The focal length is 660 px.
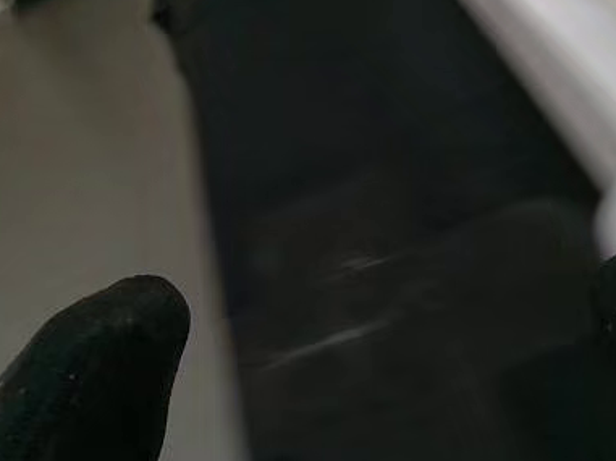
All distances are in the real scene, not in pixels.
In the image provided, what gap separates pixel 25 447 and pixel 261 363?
157 millimetres

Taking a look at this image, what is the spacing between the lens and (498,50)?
0.987ft

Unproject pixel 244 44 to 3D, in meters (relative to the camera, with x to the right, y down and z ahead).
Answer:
(-0.038, -0.112, 0.401)

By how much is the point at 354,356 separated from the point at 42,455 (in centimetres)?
15.0

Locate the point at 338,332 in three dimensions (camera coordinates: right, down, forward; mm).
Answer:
(10, 33, 218)

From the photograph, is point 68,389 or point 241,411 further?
point 241,411

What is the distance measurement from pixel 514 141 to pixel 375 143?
0.060 meters

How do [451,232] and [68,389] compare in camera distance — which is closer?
[68,389]

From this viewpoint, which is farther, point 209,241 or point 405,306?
point 209,241

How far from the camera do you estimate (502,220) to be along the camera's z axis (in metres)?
0.227

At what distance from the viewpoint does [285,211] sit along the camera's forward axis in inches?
10.70

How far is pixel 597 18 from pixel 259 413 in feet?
0.737

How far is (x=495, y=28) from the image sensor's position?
302 millimetres

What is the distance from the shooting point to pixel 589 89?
0.712ft

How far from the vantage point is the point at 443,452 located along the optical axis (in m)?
0.176

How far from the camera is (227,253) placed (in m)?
0.265

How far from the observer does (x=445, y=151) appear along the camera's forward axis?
264 mm

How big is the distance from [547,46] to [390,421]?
15.4cm

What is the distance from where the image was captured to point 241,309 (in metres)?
0.240

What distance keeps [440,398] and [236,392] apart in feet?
0.218

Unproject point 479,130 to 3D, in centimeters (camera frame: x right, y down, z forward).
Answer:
(7.0, -4.0, 26.5)

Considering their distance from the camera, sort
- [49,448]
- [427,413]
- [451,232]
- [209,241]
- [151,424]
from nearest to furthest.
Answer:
[49,448] → [151,424] → [427,413] → [451,232] → [209,241]

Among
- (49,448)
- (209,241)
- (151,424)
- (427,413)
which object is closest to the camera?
(49,448)
